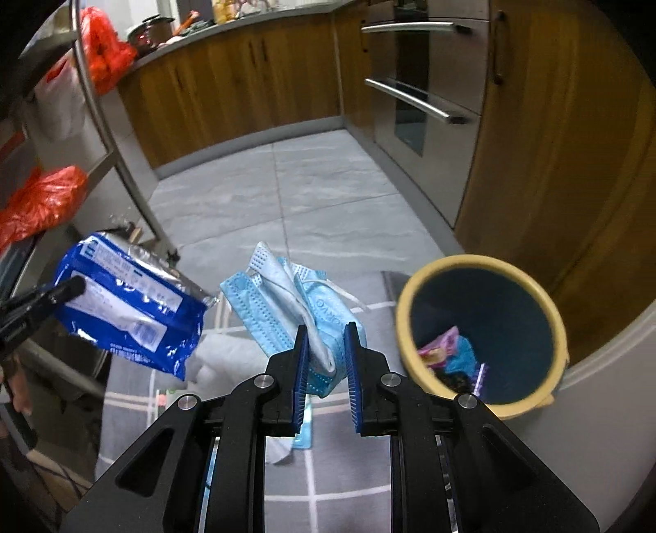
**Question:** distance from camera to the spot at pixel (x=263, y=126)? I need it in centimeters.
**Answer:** 122.4 centimeters

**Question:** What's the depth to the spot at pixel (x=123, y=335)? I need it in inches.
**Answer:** 6.9 inches

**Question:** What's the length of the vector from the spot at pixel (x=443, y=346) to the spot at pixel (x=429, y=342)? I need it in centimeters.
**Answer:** 3.4 centimeters

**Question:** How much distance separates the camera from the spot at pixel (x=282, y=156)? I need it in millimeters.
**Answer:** 1197 millimeters

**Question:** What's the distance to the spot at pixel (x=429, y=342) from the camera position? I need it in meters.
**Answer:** 0.446 meters

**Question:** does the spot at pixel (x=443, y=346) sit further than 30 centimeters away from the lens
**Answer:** yep

